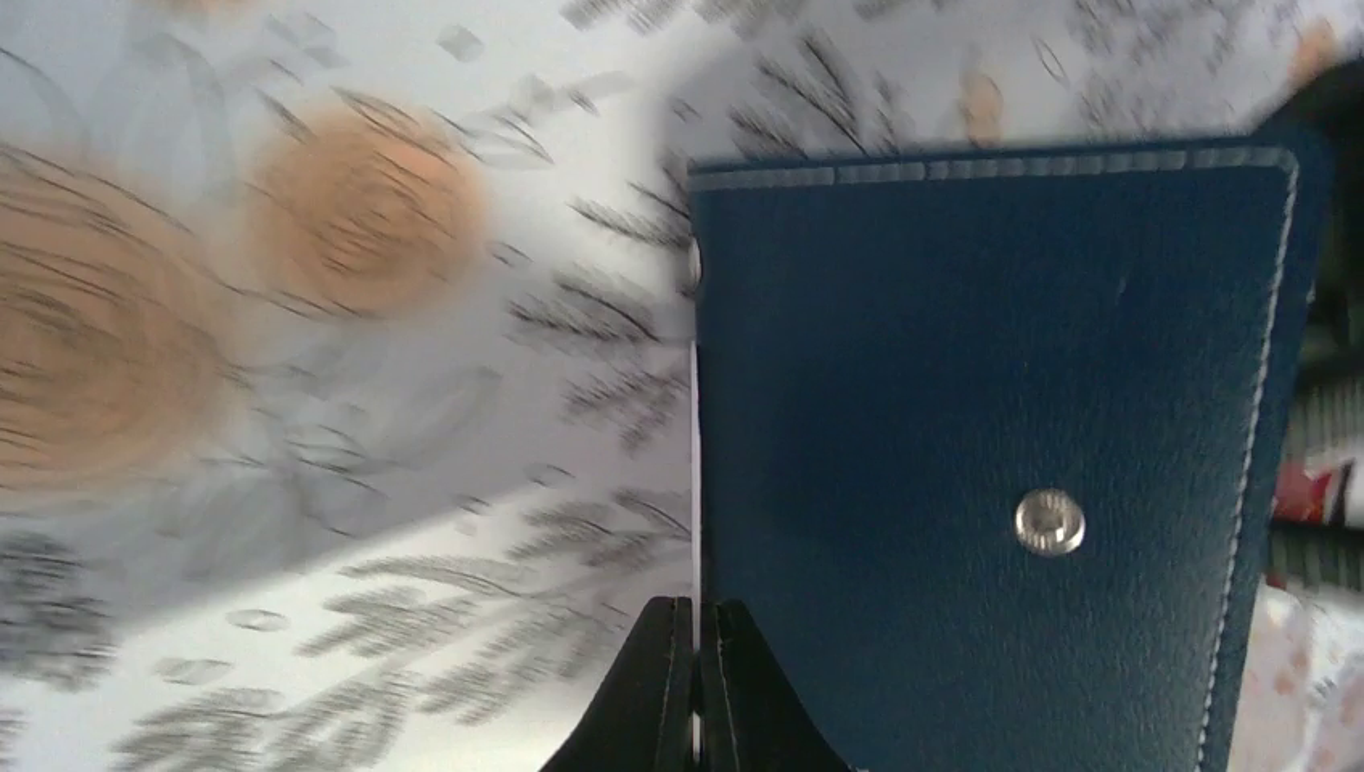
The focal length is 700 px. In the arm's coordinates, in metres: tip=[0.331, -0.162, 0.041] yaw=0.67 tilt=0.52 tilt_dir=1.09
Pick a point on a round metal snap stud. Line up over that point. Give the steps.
Round metal snap stud: pixel (1049, 518)
Going straight down, the gripper lands at: (608, 538)
Offset right in the picture ≈ 0.063 m
Offset up in the picture ≈ 0.007 m
Picture right, in the arm's axes = (cos(yaw), sin(yaw)) = (cos(0.67), sin(0.67)) = (0.784, 0.621)
Picture up, in the arm's axes = (-sin(yaw), cos(yaw)) = (-0.621, 0.784)
Move = offset right × picture right + offset up × picture up = 0.063 × (0.784, 0.621) + 0.007 × (-0.621, 0.784) = (0.045, 0.045) m
New position = tip + move = (0.331, -0.162) + (0.045, 0.045) = (0.376, -0.117) m
Distance to move = √(0.045² + 0.045²) = 0.064 m
Lined up before moving (within 0.02 m)? 0.064 ≥ 0.02, so no
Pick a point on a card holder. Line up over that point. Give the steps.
Card holder: pixel (1001, 320)
Going straight down, the gripper lands at: (608, 538)
Offset right in the picture ≈ 0.052 m
Offset up in the picture ≈ 0.039 m
Picture right, in the arm's axes = (cos(yaw), sin(yaw)) = (cos(0.67), sin(0.67)) = (0.784, 0.621)
Picture up, in the arm's axes = (-sin(yaw), cos(yaw)) = (-0.621, 0.784)
Move = offset right × picture right + offset up × picture up = 0.052 × (0.784, 0.621) + 0.039 × (-0.621, 0.784) = (0.017, 0.063) m
New position = tip + move = (0.331, -0.162) + (0.017, 0.063) = (0.348, -0.099) m
Distance to move = √(0.017² + 0.063²) = 0.065 m
Lined up before moving (within 0.02 m)? 0.065 ≥ 0.02, so no
